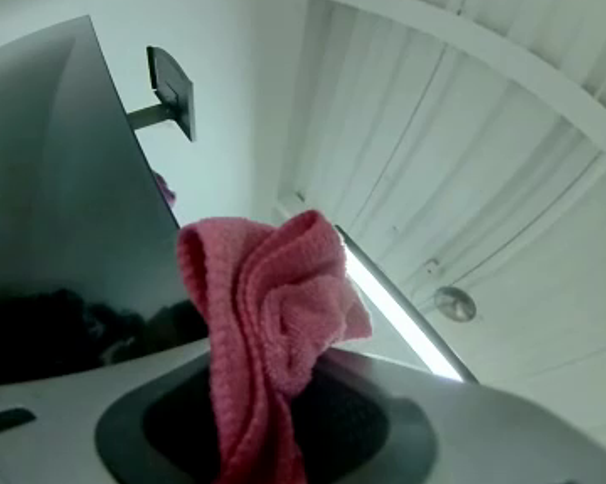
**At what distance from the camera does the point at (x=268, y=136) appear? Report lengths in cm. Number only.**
157.0

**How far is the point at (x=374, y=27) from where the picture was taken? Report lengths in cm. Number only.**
99.0

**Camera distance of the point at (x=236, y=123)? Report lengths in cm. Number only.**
131.7

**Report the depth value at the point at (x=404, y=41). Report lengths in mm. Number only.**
930

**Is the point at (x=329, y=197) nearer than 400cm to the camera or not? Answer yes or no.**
Yes

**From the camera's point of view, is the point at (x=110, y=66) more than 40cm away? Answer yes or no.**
Yes

